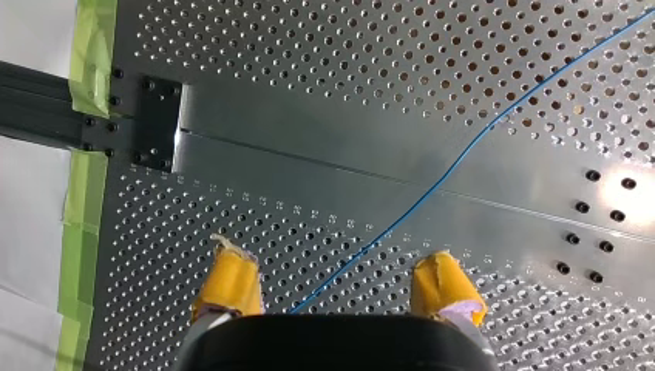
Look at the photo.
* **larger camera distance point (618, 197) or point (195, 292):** point (195, 292)
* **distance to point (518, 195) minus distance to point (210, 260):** -88 mm
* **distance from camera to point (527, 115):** 428 mm
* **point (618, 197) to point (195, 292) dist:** 450 mm
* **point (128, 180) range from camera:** 539 mm
